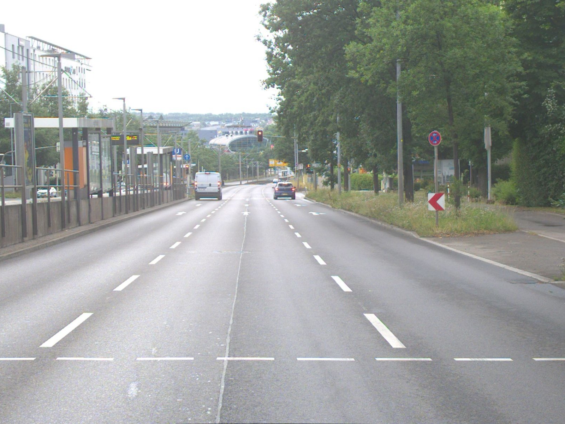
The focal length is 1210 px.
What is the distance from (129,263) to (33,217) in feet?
21.9

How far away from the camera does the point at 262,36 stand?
4735 centimetres

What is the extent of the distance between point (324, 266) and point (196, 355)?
39.2 feet

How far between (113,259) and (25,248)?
2757mm

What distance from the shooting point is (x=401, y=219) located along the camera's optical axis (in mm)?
41378

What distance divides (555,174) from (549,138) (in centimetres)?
174

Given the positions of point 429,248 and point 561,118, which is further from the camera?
point 561,118

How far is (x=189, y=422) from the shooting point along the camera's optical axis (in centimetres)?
792

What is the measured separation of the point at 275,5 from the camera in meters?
46.8

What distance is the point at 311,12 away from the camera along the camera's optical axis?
1739 inches

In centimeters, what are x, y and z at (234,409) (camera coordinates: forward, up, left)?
(841, -136, 33)

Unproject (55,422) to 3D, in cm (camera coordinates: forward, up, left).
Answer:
(797, -138, 150)

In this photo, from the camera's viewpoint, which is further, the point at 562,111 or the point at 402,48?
the point at 562,111

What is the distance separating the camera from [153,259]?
80.5ft

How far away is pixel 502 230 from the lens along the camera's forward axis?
3531cm

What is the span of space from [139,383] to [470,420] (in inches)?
106

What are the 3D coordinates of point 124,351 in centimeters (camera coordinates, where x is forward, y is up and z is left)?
(1128, -130, 147)

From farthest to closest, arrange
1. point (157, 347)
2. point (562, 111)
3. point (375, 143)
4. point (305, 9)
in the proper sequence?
point (375, 143)
point (562, 111)
point (305, 9)
point (157, 347)

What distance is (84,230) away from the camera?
34935 millimetres

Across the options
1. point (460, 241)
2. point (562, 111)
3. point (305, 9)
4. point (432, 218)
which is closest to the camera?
point (460, 241)

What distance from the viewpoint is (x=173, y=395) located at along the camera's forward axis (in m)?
8.89

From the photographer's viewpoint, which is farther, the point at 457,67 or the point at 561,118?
the point at 561,118

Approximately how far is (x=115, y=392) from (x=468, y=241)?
76.4 feet
